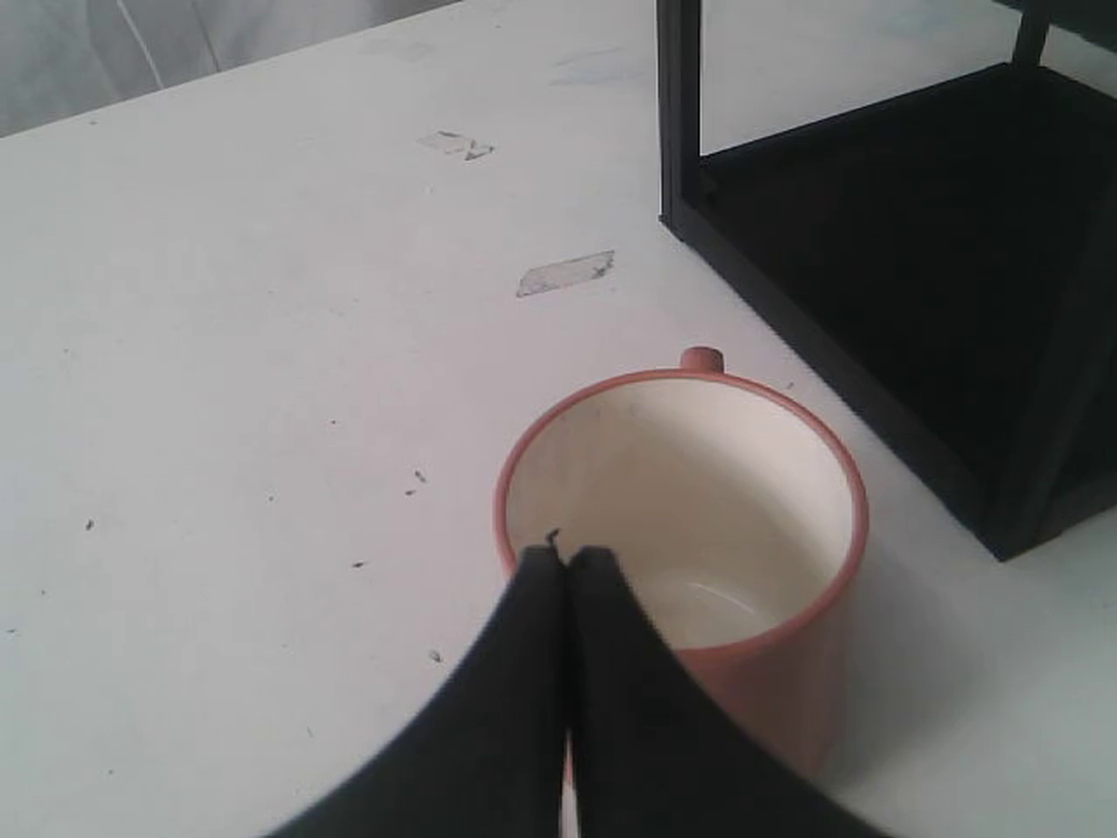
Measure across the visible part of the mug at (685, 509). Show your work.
Physical size ≈ 8.1 cm
Endpoints: (546, 412), (843, 618)
Size in pixels = √((843 - 546)² + (618 - 412)²) = 361 px
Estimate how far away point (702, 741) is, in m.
0.071
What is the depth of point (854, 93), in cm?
53.7
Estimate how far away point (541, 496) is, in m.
0.214
